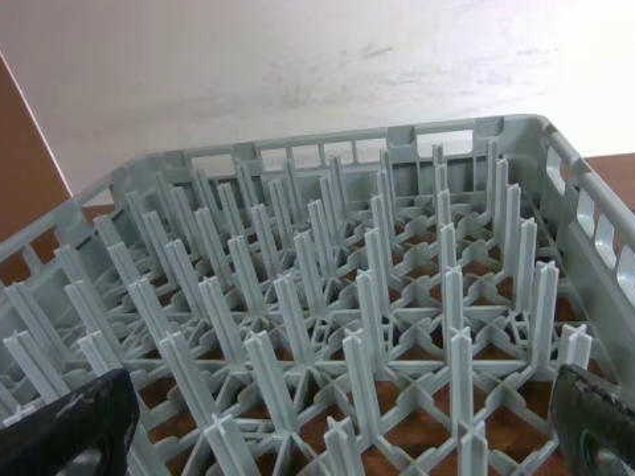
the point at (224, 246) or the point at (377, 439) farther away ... The point at (224, 246).
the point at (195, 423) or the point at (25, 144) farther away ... The point at (25, 144).
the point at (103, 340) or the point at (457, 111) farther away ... The point at (457, 111).
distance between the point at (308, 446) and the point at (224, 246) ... 27.8 centimeters.
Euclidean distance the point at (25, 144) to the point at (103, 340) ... 53.3 centimeters.
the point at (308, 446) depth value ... 25.5 centimeters.
